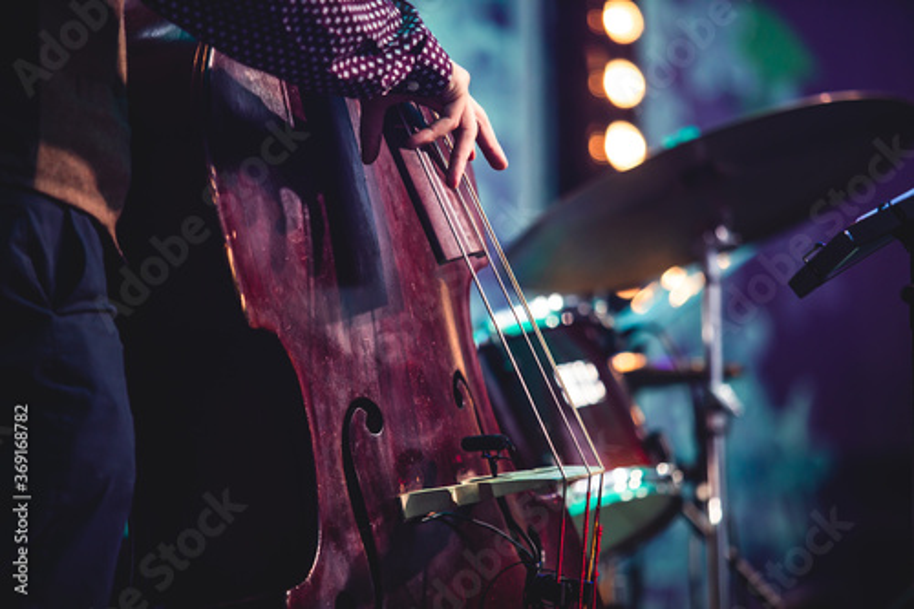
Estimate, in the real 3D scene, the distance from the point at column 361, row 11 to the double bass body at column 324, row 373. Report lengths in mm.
Around 336mm.

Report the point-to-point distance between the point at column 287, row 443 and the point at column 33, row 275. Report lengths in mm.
Around 281mm.

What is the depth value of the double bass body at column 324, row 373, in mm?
Around 1192mm.

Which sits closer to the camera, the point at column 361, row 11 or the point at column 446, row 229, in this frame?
The point at column 361, row 11.

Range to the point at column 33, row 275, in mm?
Around 1040mm.

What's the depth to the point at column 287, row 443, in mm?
Around 1181mm.

